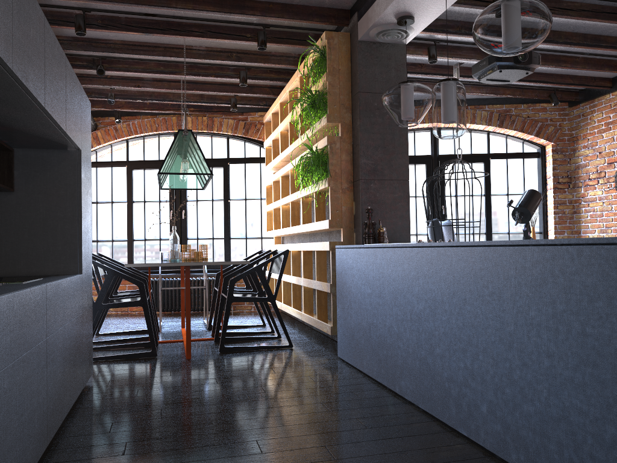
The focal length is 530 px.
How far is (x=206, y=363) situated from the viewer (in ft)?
12.8

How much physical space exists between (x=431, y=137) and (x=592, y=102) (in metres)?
1.96

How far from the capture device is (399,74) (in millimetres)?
4183

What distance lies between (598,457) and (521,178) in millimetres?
43809

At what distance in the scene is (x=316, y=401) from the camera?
2.87m

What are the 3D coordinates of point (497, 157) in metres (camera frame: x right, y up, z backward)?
(2.54, 1.05, -7.20)

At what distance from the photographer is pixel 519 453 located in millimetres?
1922

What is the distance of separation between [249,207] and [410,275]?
4217 centimetres

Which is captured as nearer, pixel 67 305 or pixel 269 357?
pixel 67 305

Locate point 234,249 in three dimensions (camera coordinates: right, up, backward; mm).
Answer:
(-6109, -1184, -44220)

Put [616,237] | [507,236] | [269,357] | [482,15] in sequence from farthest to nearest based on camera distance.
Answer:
[507,236] → [269,357] → [482,15] → [616,237]

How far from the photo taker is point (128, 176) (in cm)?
725

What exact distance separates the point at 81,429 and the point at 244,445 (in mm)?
824

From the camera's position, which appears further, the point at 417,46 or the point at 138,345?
the point at 417,46

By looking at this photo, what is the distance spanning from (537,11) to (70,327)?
270cm

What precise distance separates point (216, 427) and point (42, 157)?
1.82 meters

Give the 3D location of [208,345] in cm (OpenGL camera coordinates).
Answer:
(-86, -96, -461)

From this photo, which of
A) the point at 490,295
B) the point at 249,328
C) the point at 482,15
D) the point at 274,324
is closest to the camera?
the point at 490,295

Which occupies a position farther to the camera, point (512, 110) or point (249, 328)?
point (512, 110)

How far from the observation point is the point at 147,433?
7.96 feet

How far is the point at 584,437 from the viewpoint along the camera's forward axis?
162cm

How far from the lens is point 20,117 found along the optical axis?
2.33m

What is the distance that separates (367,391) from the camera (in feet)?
10.0
